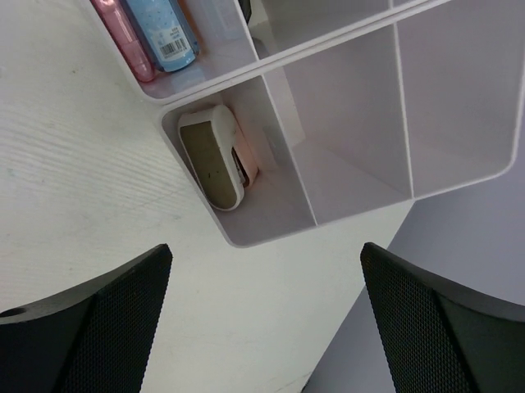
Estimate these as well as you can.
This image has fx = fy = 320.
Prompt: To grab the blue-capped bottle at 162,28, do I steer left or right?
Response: left

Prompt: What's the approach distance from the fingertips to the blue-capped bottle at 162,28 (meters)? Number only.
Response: 0.09

